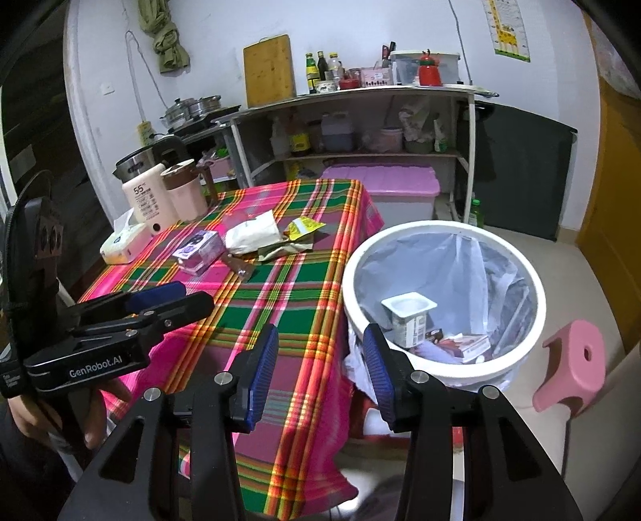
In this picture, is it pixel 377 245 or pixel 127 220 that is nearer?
pixel 377 245

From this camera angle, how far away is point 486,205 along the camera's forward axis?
1052mm

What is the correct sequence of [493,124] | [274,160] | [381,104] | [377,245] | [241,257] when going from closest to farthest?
[377,245], [241,257], [493,124], [381,104], [274,160]

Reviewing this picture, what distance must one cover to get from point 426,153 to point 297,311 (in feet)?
3.612

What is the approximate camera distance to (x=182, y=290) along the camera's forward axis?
0.196 m

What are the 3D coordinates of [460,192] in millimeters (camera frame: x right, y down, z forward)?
(737, -403, 1084)

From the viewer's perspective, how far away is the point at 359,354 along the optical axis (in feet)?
0.872

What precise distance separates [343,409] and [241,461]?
0.126m

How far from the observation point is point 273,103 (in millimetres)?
825

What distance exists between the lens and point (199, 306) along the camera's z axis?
0.492 ft

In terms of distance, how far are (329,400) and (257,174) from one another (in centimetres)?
119.5

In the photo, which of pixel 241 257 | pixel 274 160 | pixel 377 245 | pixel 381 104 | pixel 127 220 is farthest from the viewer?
pixel 274 160

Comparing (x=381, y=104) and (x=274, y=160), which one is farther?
(x=274, y=160)

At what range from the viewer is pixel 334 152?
3.855 feet

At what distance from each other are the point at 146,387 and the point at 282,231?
0.300 meters

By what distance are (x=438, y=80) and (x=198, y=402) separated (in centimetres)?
99.2

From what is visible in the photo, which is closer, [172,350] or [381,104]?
[172,350]

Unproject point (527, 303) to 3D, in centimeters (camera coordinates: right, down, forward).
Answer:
(24.5, 3.9, 21.1)

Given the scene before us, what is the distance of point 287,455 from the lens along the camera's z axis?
0.476ft

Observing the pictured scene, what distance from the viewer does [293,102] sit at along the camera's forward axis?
817 mm

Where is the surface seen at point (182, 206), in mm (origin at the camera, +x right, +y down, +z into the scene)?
(-307, -143, 488)

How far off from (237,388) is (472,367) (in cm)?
17.9

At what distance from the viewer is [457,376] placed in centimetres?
15.9
